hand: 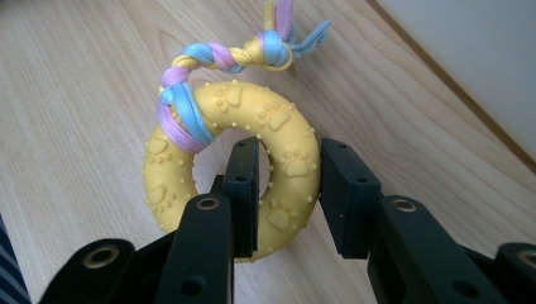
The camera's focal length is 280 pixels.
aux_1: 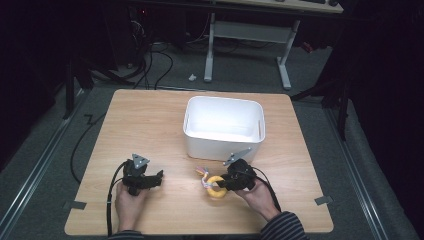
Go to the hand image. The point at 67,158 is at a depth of 16.2cm.
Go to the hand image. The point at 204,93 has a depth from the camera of 9.7cm.
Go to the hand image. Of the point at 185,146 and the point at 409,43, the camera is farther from the point at 409,43.
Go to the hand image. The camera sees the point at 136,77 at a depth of 16.9cm.
